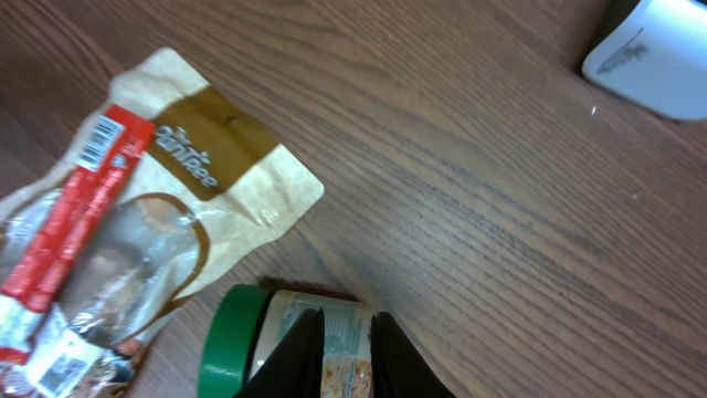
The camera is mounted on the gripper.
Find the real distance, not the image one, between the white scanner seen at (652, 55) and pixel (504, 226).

~5.1 inches

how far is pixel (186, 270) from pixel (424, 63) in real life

~8.3 inches

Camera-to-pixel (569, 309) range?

~9.1 inches

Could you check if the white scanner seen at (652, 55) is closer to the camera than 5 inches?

no

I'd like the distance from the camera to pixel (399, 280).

~9.3 inches

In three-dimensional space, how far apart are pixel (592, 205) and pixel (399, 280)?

~5.5 inches

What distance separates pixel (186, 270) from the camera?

~8.8 inches

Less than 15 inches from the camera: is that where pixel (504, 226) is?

yes

